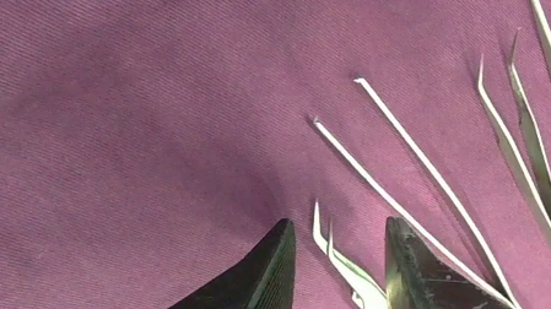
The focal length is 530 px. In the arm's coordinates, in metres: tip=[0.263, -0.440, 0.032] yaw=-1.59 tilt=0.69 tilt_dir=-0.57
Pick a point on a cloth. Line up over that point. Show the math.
Cloth: at (95, 27)
Where the gripper would land: (325, 216)
Offset right in the picture ≈ -0.056 m
Offset up in the picture ≈ 0.056 m
Picture right, in the arm's axes = (cos(yaw), sin(yaw)) = (cos(-1.59), sin(-1.59)) = (-0.019, -1.000)
Picture up, in the arm's axes = (-sin(yaw), cos(yaw)) = (1.000, -0.019)
Move = offset right × picture right + offset up × picture up = -0.056 × (-0.019, -1.000) + 0.056 × (1.000, -0.019) = (0.057, 0.055) m
Goal = tip + move = (0.263, -0.440) + (0.057, 0.055) = (0.320, -0.385) m
Length of the move = √(0.057² + 0.055²) = 0.079 m
Lined up before the move (within 0.02 m)? 0.079 ≥ 0.02, so no
